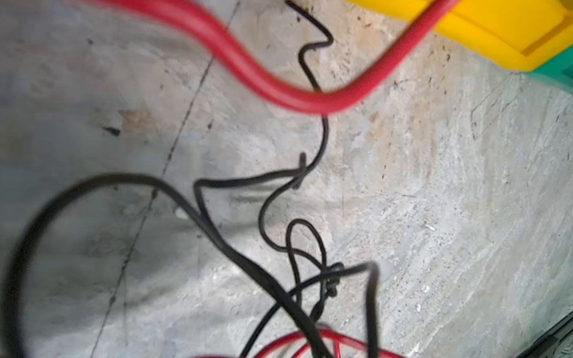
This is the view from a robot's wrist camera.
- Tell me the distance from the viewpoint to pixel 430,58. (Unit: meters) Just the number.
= 0.161
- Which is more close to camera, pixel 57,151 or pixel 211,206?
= pixel 57,151
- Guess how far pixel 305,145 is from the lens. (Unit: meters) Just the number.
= 0.134
